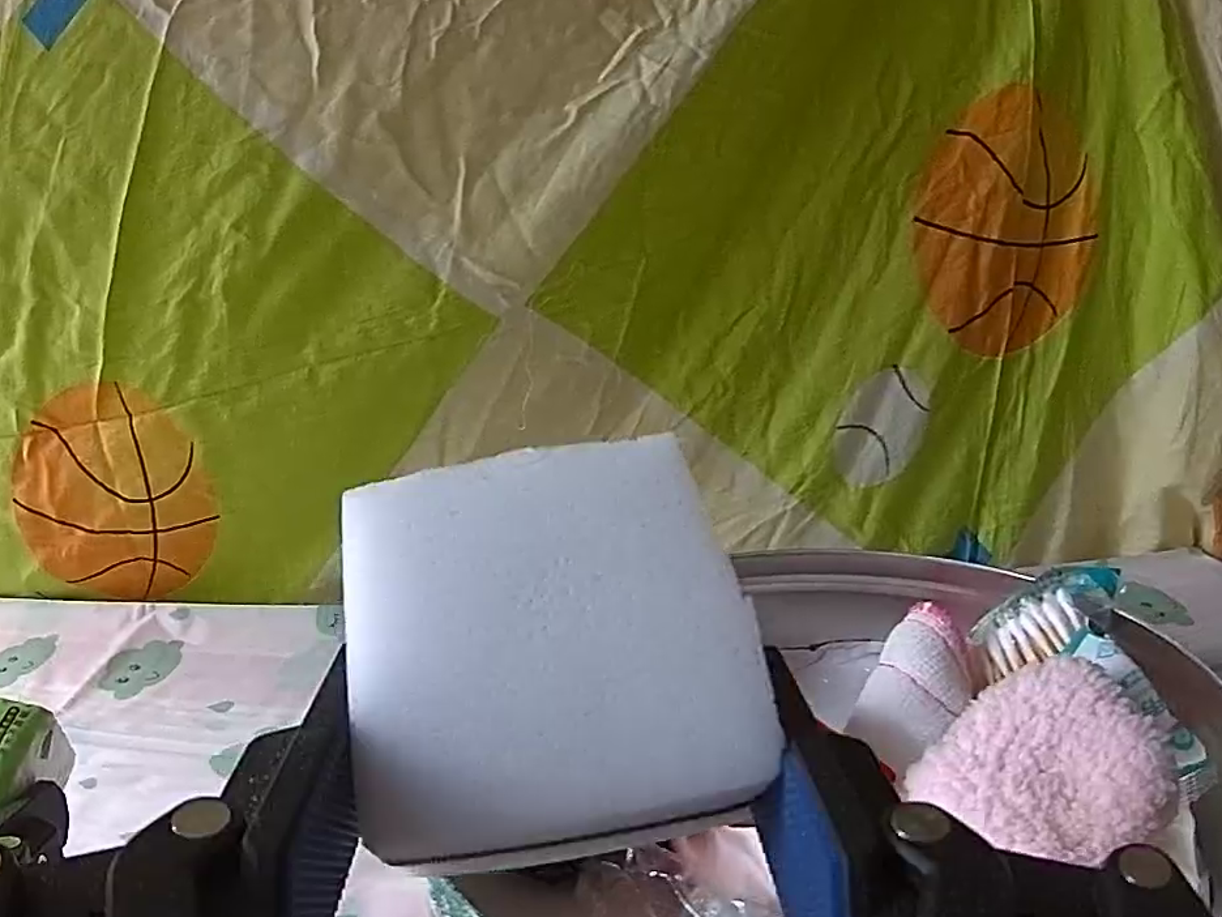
<question>How wide is the sponge at x=556, y=651 from the gripper's point of view?</question>
<answer>around 5 cm</answer>
<question>If you stretched a string from the sponge at x=556, y=651 straight to the pink fluffy cloth at x=1050, y=768, how long would it be?</question>
<answer>around 17 cm</answer>
